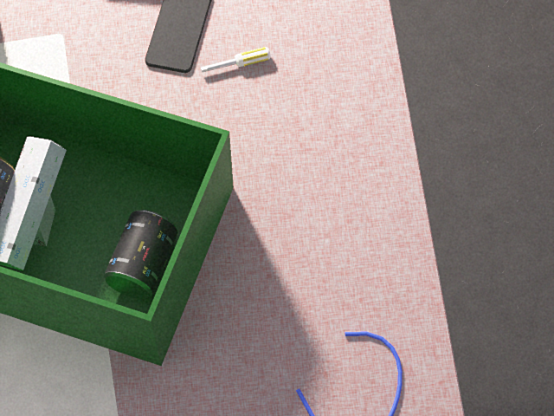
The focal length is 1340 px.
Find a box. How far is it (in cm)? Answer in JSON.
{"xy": [28, 199], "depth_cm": 187.9}
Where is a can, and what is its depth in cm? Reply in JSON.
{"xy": [141, 254], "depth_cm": 188.4}
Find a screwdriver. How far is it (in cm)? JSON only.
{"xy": [242, 59], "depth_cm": 209.6}
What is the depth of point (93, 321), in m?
1.82
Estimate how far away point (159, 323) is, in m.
1.79
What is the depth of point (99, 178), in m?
2.02
